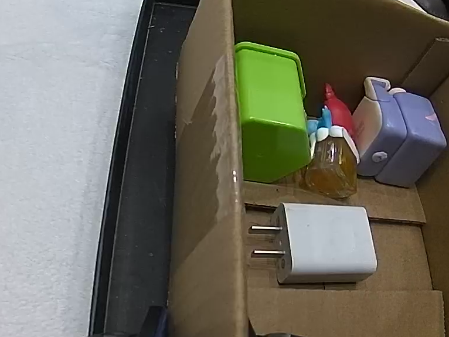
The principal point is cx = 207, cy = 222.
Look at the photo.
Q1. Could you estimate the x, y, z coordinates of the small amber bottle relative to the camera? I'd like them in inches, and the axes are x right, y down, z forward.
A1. (2.6, -0.8, 8.5)

